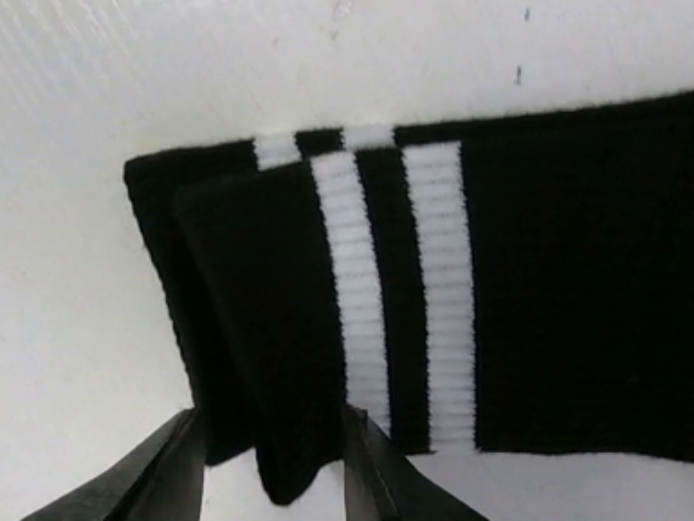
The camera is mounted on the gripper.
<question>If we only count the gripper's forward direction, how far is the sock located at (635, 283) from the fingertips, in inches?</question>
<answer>0.5 in.</answer>
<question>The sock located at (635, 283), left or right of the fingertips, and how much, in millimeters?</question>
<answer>Right: 69 mm.</answer>
